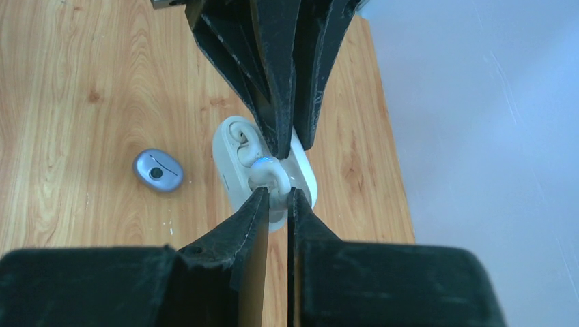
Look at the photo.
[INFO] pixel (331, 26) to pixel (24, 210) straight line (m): 0.36
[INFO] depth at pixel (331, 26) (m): 0.12
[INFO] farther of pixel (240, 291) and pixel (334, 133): pixel (334, 133)
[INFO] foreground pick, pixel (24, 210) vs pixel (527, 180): pixel (24, 210)
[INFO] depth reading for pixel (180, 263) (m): 0.04
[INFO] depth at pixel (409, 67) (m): 0.66
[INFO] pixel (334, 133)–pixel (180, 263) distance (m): 0.56
